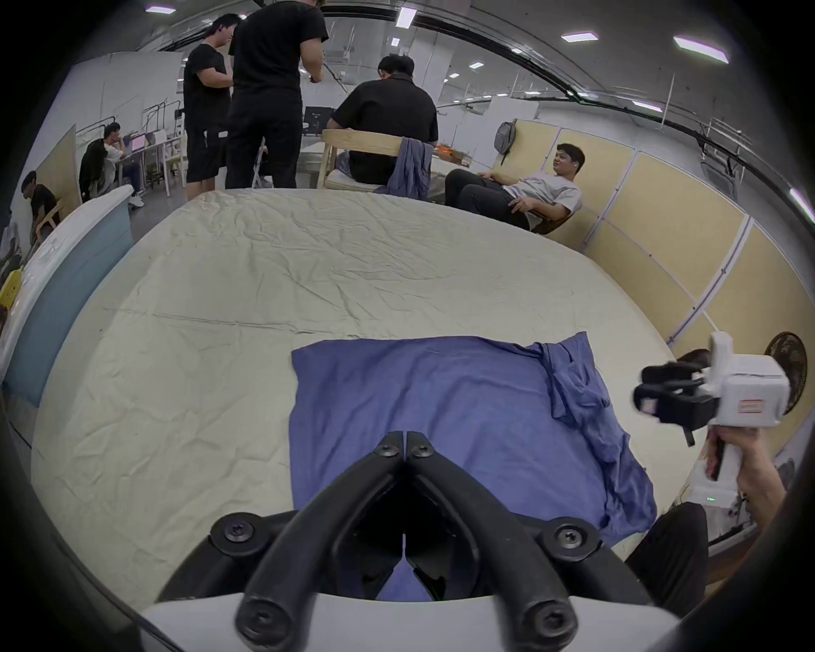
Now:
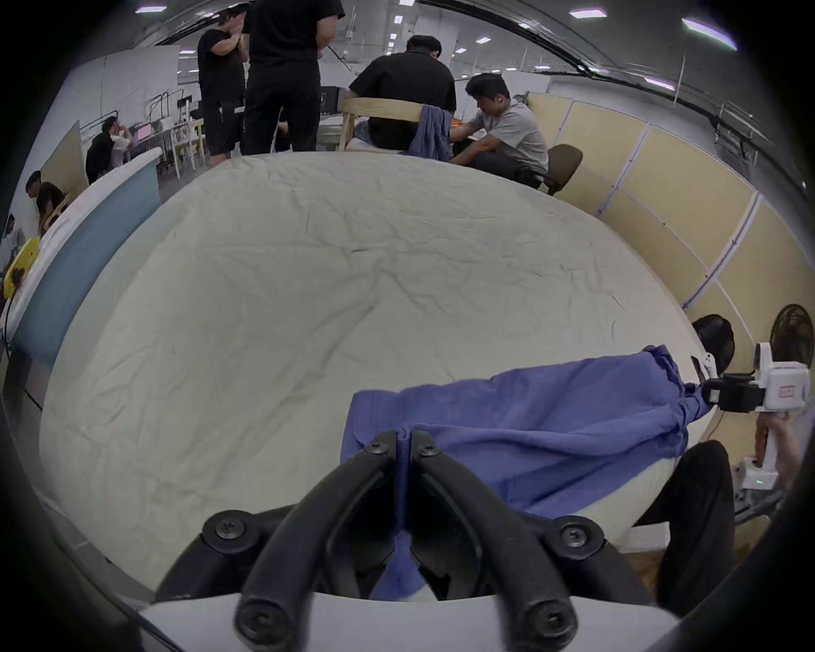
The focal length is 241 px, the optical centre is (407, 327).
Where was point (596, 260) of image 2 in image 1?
[577, 310]
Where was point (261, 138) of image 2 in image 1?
[243, 165]
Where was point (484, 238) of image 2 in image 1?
[450, 302]
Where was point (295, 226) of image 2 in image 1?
[247, 293]
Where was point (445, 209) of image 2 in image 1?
[410, 266]
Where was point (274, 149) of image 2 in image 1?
[257, 177]
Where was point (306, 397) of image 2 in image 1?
[246, 499]
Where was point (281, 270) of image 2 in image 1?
[226, 353]
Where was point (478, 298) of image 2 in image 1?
[430, 388]
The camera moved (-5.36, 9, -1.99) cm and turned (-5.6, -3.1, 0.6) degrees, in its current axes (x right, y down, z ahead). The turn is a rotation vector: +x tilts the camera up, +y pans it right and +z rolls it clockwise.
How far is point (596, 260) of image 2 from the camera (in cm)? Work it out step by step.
In image 1: (577, 310)
Lens distortion: too large to triangulate
Depth by eye ~ 55.4 cm
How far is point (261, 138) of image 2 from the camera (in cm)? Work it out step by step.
In image 1: (243, 165)
Lens distortion: too large to triangulate
Depth by eye ~ 80.5 cm
